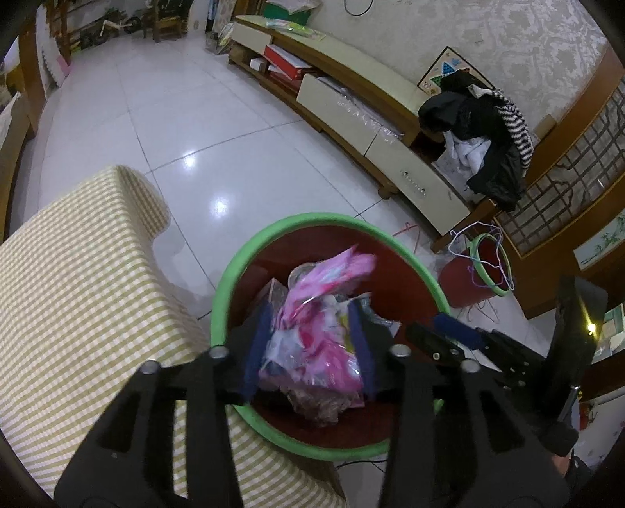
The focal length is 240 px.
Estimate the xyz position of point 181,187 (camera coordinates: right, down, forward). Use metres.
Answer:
(-0.461, -0.207, 0.754)

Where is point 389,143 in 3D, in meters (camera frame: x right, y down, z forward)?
(0.307, -0.400, 0.848)

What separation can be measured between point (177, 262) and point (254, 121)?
769 mm

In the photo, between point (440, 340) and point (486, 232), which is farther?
point (486, 232)

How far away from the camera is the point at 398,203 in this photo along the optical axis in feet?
3.344

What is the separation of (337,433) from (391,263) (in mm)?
205

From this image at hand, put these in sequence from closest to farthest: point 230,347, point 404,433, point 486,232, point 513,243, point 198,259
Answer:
point 404,433, point 230,347, point 198,259, point 486,232, point 513,243

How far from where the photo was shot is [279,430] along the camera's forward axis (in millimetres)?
145

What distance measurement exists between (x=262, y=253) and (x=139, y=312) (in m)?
0.131

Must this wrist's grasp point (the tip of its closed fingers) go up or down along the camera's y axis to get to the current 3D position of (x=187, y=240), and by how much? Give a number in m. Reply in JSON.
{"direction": "up", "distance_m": 0.051}

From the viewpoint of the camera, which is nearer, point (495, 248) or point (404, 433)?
point (404, 433)

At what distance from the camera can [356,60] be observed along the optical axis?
2.825 ft

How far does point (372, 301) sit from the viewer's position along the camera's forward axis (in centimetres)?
33.2

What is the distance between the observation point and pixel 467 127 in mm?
603

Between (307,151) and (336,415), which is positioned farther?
(307,151)

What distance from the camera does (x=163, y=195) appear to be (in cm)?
71.8

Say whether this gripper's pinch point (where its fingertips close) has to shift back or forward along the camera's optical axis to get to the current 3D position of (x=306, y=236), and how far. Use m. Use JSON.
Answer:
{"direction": "forward", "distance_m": 0.118}

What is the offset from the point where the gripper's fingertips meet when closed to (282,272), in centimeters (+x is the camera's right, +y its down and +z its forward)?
(-3.4, -0.2, 15.7)

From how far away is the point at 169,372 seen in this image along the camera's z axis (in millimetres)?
68

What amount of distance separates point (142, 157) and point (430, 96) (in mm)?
1329

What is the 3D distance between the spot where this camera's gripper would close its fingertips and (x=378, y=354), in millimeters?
56

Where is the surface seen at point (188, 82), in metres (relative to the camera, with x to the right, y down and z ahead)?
(-0.765, -1.022, 1.105)

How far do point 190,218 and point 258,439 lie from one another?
0.707m

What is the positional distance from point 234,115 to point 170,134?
0.332 m

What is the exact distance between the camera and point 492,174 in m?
0.608

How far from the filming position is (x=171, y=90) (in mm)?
1027

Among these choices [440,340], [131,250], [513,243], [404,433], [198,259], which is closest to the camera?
[404,433]
